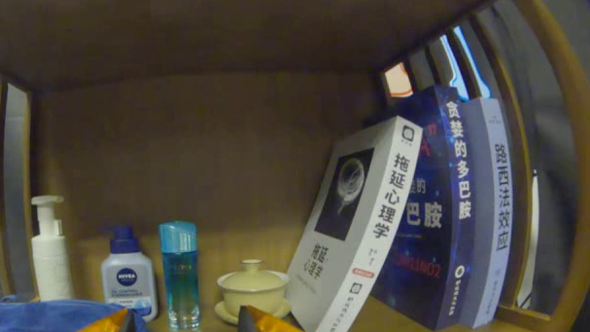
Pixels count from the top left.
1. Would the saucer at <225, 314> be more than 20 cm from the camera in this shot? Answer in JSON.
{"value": true}
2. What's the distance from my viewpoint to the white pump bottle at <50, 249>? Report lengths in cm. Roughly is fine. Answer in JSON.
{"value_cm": 27}
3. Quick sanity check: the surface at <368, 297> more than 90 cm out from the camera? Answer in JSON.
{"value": false}
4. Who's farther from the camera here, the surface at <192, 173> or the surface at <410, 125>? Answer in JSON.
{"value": "surface at <192, 173>"}
